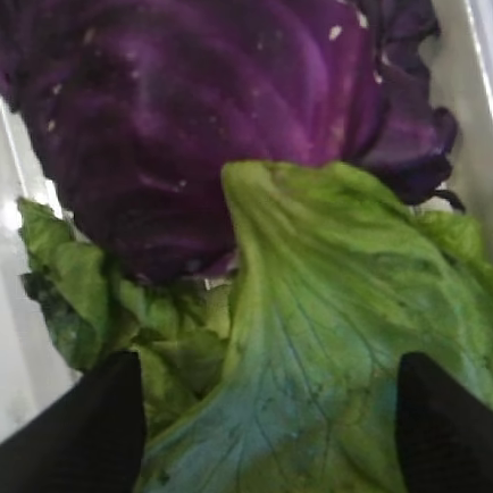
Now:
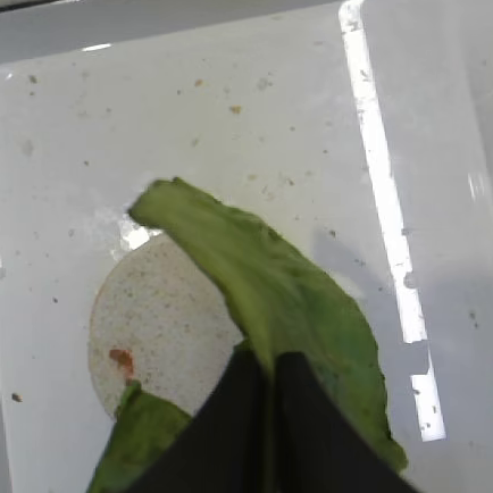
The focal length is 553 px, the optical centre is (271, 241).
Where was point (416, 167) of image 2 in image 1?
out of view
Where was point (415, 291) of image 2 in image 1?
out of view
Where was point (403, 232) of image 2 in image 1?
out of view
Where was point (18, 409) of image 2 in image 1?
out of view
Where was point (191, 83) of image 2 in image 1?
out of view
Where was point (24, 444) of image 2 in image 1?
out of view
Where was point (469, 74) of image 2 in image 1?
out of view
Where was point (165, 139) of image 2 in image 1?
out of view
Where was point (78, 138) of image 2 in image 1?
out of view
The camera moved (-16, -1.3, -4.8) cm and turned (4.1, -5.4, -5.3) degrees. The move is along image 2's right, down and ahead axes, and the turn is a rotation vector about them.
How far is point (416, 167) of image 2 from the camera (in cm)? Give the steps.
In image 1: out of view, so can't triangulate
Depth ≈ 22.3 cm
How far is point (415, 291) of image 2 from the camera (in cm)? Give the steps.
In image 1: out of view, so can't triangulate
Depth ≈ 22.0 cm
